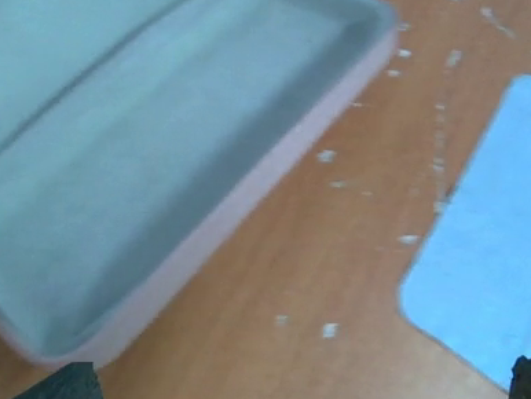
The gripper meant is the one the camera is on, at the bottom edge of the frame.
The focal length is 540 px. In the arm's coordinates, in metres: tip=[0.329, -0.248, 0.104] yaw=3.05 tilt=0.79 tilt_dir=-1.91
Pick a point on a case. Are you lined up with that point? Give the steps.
Case: pixel (88, 92)
Where the gripper would land if it went straight down: (236, 388)
Error right in the image ≈ -0.057 m
Error up in the image ≈ 0.096 m
Image right, in the arm's axes = (cos(yaw), sin(yaw)) = (cos(3.05), sin(3.05)) = (-0.996, 0.091)
Image up, in the arm's axes = (-sin(yaw), cos(yaw)) = (-0.091, -0.996)
Move = error right × image right + error up × image up = -0.057 × (-0.996, 0.091) + 0.096 × (-0.091, -0.996) = (0.048, -0.101) m
Goal = tip + move = (0.329, -0.248) + (0.048, -0.101) = (0.377, -0.349) m
Distance to move = √(0.048² + (-0.101)²) = 0.112 m
Lined up (within 0.02 m)? 0.112 ≥ 0.02, so no
